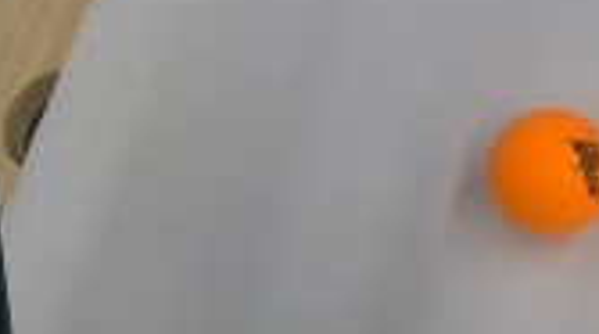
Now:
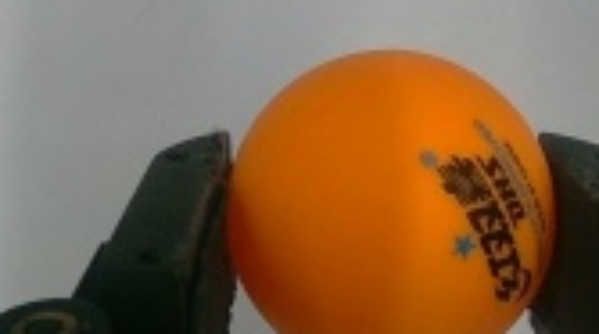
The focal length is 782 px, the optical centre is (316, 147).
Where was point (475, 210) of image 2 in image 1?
moved
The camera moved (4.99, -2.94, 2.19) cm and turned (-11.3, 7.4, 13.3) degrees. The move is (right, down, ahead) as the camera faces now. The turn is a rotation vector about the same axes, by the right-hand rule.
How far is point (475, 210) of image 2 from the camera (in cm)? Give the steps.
In image 1: it moved, so can't triangulate
Estimated depth ≈ 7.3 cm
